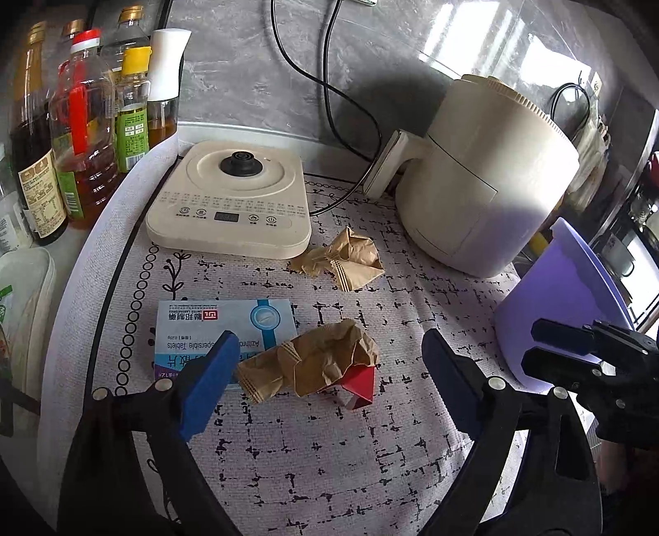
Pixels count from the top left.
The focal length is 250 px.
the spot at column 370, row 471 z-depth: 136 millimeters
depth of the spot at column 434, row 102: 349 millimeters
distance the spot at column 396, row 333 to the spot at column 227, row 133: 366 millimeters
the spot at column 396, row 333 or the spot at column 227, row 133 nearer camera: The spot at column 396, row 333
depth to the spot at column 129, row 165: 222 millimeters
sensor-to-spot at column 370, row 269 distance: 218 millimeters
